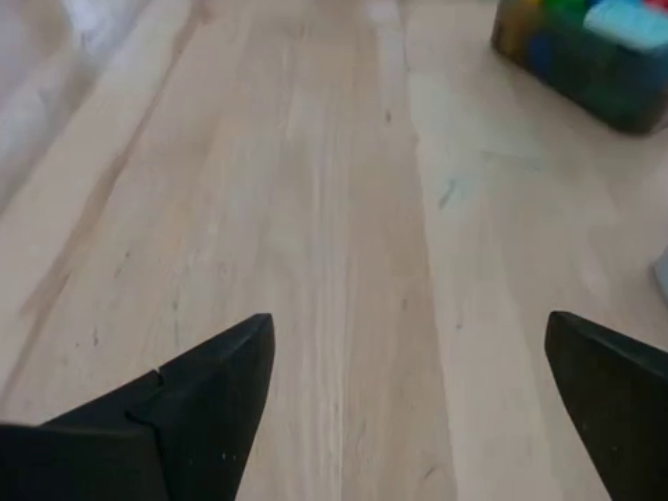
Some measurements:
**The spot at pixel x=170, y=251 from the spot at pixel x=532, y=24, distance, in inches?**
14.0 inches

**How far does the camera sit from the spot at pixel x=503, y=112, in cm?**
36.3 centimeters

